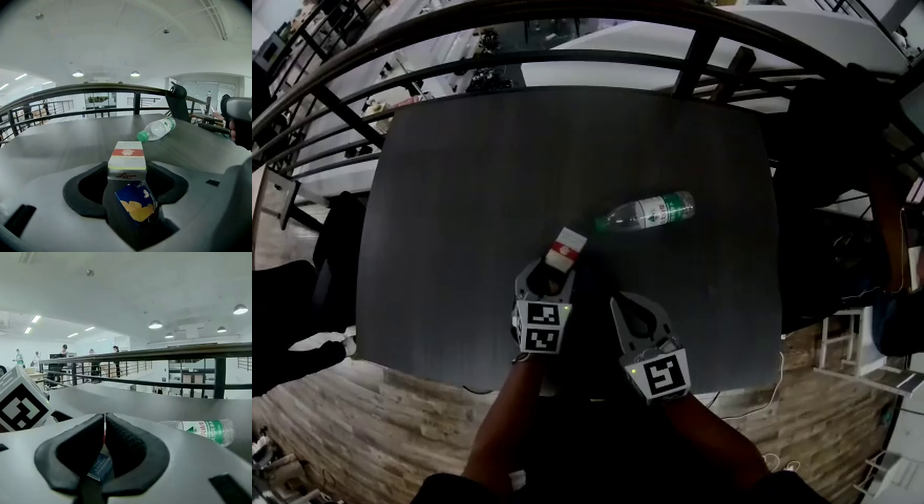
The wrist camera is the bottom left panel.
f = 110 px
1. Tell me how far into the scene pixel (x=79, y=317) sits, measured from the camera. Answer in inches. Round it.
Somewhere near 115 inches.
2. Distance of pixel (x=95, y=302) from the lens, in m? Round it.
Looks like 3.05 meters.
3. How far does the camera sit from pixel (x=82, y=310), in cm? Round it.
284 centimeters, roughly.
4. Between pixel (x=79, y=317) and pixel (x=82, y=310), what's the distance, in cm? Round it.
roughly 25 centimeters
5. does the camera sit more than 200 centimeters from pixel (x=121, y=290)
yes
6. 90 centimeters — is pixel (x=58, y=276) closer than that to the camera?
no
